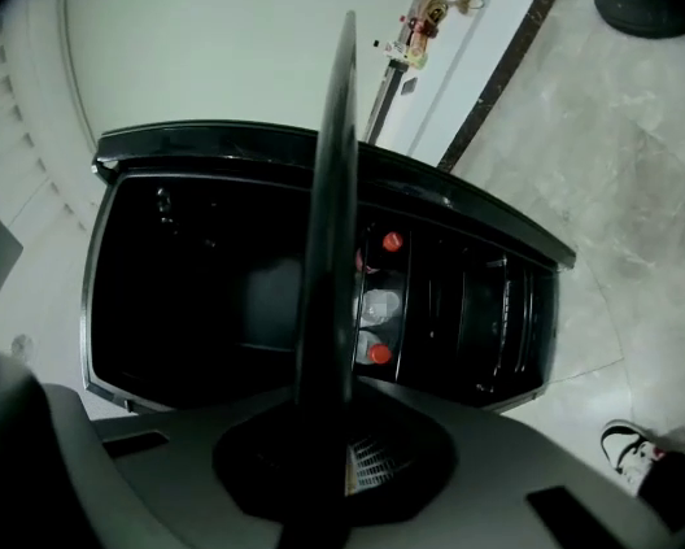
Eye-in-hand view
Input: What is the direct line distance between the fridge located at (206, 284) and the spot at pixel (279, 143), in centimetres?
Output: Measured point to point, the fridge located at (206, 284) and the spot at pixel (279, 143) are 43.2 centimetres apart.
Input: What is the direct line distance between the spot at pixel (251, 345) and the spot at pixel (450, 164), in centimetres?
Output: Measured point to point, the spot at pixel (251, 345) and the spot at pixel (450, 164) are 148.5 centimetres apart.
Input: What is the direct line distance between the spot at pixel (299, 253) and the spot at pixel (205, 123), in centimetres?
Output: Measured point to point, the spot at pixel (299, 253) and the spot at pixel (205, 123) are 38.4 centimetres apart.
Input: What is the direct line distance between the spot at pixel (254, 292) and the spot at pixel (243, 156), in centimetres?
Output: Measured point to point, the spot at pixel (254, 292) and the spot at pixel (243, 156) are 36.2 centimetres apart.
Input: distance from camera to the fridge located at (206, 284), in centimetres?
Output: The estimated depth of the fridge located at (206, 284) from the camera is 48.8 centimetres.
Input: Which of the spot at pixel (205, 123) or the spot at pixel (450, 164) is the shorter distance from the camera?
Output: In the comparison between the spot at pixel (205, 123) and the spot at pixel (450, 164), the closer to the camera is the spot at pixel (205, 123).
